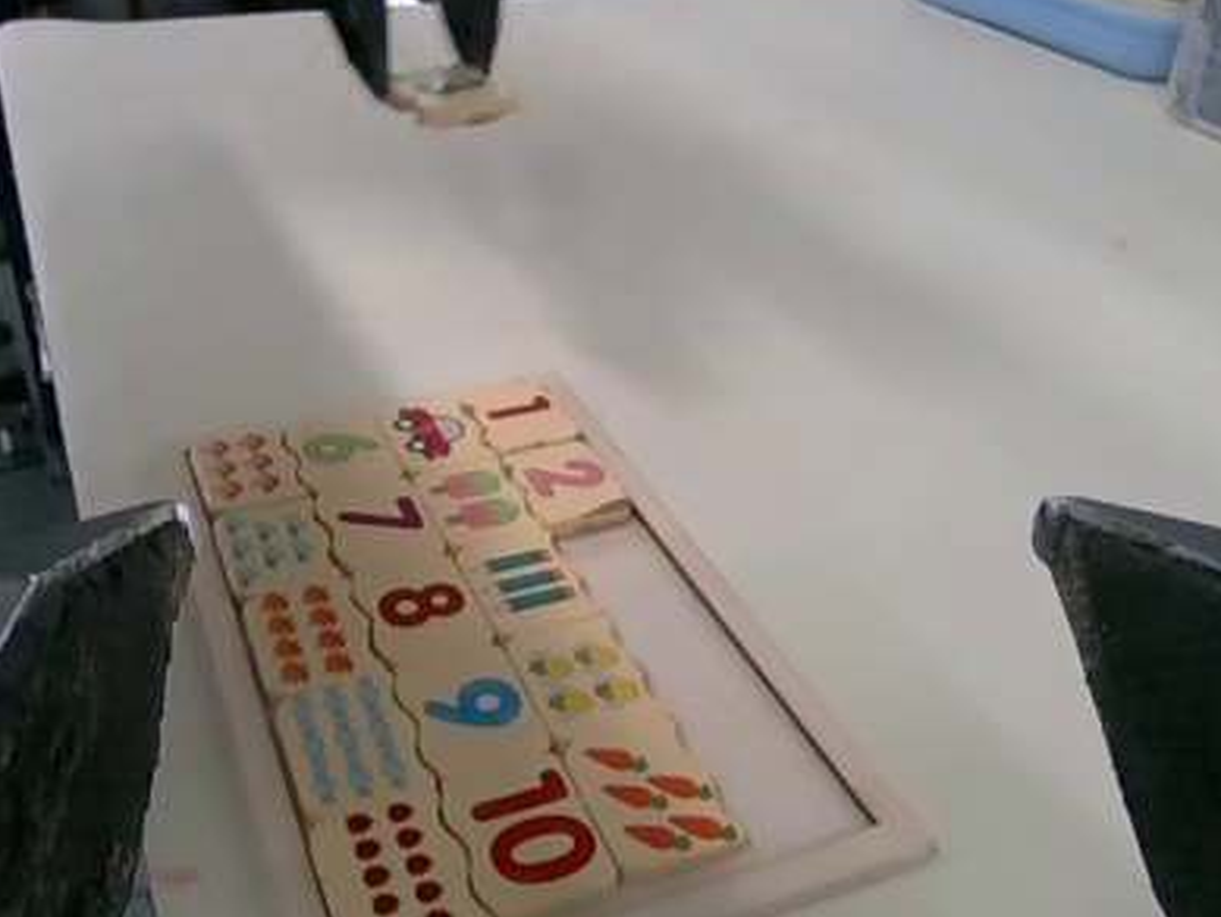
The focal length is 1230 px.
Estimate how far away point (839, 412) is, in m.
0.383
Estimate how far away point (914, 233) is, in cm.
49.6
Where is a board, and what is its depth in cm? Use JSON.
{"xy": [538, 767], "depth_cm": 25.8}
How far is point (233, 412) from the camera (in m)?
0.379
